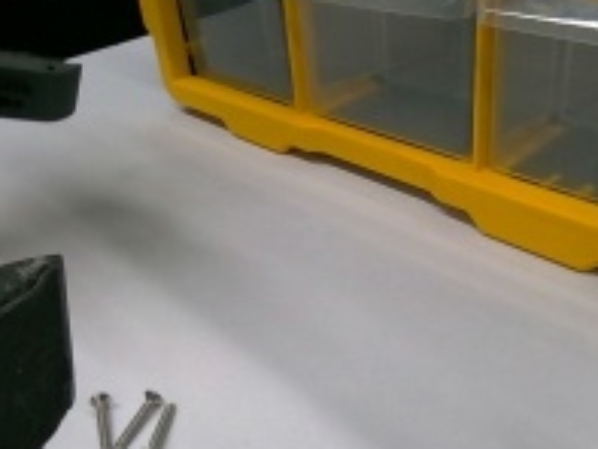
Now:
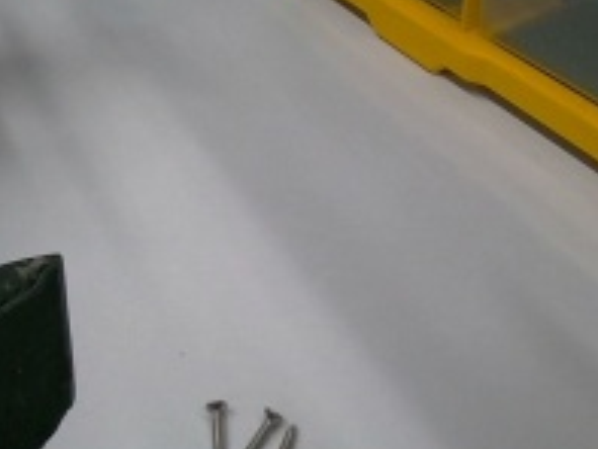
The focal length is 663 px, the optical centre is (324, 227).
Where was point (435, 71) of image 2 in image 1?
[283, 151]
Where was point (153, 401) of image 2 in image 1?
hidden
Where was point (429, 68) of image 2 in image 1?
[278, 150]
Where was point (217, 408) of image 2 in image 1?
[101, 399]
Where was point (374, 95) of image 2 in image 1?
[234, 174]
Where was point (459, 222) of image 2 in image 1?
[309, 246]
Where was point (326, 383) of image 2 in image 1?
[200, 371]
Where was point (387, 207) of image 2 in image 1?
[248, 245]
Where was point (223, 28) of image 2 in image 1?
[99, 147]
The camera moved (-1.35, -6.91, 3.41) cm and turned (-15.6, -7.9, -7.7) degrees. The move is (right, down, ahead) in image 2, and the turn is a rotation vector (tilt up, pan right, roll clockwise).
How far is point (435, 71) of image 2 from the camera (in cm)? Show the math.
In image 1: (283, 151)
Lens distortion: small
With the camera's turn undone = (283, 151) rotated by (15.6, 7.9, 7.7) degrees = (399, -42)
Parallax in y = -42 - 71 = -113 px
Pixels from centre = -42 - 227 = -269 px
Depth = (focal length * move down - pixels from centre * move ahead) / parallax = (663 * (-6.91) - (-269) * 3.41) / (-113) = (-4581.33 - (-917.29)) / (-113) = -3664.04 / (-113) = 32.4 cm
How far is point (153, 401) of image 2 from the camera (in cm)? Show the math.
In image 1: hidden, so can't triangulate
Depth ≈ 21.3 cm
